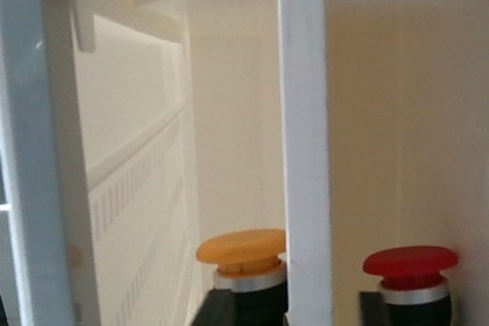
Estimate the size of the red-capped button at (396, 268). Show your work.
Real span: about 3.4 cm
Opposite edges: (363, 268), (449, 268)
Span in pixels = 449 - 363 = 86 px
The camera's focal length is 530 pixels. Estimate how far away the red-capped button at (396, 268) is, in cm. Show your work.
Distance from the camera = focal length * real span / span in pixels = 530 * 3.4 / 86 = 21.0 cm
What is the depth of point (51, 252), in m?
0.13
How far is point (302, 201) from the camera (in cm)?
13.6
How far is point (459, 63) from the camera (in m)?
0.19
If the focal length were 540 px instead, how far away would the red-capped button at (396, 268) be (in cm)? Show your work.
Distance from the camera = focal length * real span / span in pixels = 540 * 3.4 / 86 = 21.3 cm
